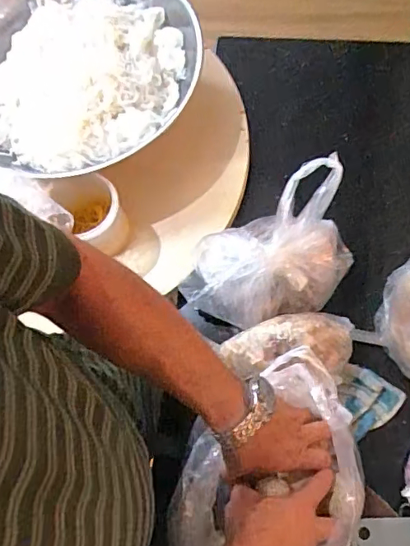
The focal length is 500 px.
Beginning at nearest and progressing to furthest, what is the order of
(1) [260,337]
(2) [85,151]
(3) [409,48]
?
(1) [260,337] → (2) [85,151] → (3) [409,48]

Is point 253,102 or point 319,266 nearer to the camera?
point 319,266

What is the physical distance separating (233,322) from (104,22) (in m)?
0.47

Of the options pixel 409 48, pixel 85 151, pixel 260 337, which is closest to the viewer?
pixel 260 337

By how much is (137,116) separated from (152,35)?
0.14 meters

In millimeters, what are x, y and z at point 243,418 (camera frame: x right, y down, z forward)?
(40, 139, 485)

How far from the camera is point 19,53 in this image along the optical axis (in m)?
0.73

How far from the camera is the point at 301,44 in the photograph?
2.664ft

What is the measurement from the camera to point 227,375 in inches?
19.34

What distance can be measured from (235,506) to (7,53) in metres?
0.66

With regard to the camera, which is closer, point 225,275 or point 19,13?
point 225,275

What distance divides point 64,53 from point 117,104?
10.6 centimetres

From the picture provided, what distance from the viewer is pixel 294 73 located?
2.740 feet

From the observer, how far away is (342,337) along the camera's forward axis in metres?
0.59

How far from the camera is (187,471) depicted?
1.801 feet

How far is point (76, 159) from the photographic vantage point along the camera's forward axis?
679 millimetres

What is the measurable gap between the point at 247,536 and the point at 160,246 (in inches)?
15.56

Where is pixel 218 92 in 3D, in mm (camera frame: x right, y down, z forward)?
(23, -275, 742)

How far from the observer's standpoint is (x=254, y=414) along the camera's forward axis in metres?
0.49

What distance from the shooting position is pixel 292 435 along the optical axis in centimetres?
53.0

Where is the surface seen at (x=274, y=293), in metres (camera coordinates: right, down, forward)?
(0.091, 0.025, 0.623)

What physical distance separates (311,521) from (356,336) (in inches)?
9.46

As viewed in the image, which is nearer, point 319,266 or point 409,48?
point 319,266
